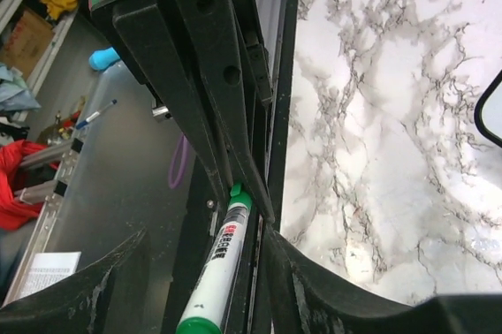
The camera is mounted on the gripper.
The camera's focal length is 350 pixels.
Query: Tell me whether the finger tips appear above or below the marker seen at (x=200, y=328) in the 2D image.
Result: above
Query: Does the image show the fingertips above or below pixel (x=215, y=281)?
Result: above
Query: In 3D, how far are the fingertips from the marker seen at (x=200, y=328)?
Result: 76 millimeters
